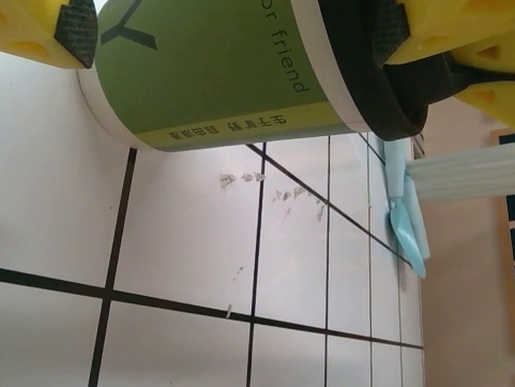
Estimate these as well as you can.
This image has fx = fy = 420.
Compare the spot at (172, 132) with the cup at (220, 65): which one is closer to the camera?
the cup at (220, 65)
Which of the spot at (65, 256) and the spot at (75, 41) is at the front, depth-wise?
the spot at (75, 41)
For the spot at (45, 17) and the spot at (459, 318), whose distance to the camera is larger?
the spot at (459, 318)
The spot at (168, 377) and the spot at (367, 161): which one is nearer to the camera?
the spot at (168, 377)
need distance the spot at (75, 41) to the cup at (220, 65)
4.4 cm
